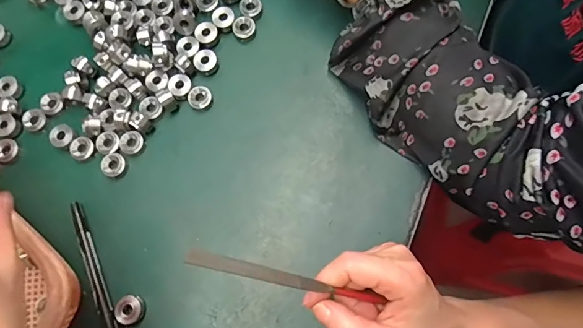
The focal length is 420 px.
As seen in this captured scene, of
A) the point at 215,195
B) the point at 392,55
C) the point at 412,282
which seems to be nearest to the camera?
the point at 412,282

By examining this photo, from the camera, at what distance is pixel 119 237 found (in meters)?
0.334

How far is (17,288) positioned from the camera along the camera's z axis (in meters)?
0.197

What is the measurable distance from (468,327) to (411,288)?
0.068 meters

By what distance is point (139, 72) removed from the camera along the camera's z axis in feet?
1.161

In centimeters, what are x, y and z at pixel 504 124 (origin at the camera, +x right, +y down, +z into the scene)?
(13.4, -2.5, 26.4)

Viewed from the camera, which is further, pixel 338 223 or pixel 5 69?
pixel 5 69

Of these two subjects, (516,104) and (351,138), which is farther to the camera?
(351,138)

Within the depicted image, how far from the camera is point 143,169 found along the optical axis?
13.76 inches

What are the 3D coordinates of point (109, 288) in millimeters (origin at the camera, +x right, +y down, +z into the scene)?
(-139, 95, 323)

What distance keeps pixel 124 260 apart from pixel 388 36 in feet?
0.855

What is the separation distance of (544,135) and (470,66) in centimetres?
6.5

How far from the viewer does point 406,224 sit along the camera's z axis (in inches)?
12.64

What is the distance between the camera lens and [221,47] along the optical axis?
370 millimetres

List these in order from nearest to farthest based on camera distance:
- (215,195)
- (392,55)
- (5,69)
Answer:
(392,55) < (215,195) < (5,69)

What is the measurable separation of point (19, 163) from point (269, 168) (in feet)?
0.698

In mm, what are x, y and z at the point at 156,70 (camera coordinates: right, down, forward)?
(-115, -79, 358)

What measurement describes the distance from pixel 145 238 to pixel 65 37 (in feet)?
0.675

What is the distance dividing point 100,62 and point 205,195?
144 millimetres

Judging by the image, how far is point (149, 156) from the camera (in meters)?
0.352

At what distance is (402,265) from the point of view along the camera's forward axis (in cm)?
24.8

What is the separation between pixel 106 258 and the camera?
0.330m

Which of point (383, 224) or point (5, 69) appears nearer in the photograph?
point (383, 224)
